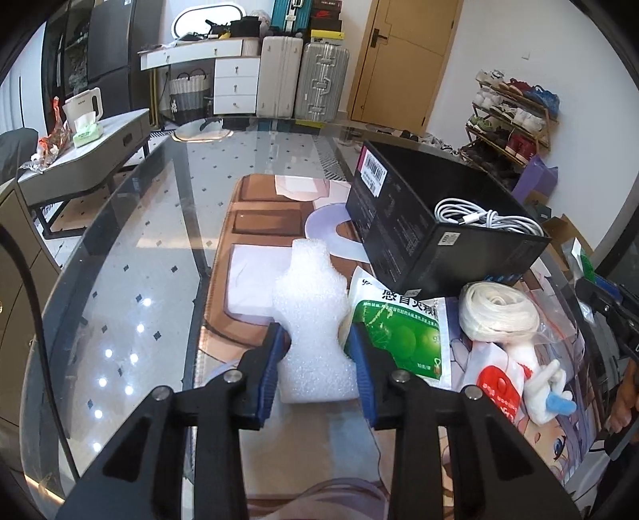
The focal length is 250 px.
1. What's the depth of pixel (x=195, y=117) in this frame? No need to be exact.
157 cm.
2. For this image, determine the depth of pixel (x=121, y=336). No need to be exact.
12 cm.
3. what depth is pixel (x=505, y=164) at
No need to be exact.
126 cm.
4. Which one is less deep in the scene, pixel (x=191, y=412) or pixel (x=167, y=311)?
Pixel (x=191, y=412).
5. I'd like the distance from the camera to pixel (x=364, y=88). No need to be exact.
191 cm.
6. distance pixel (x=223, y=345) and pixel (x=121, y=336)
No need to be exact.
8 cm.
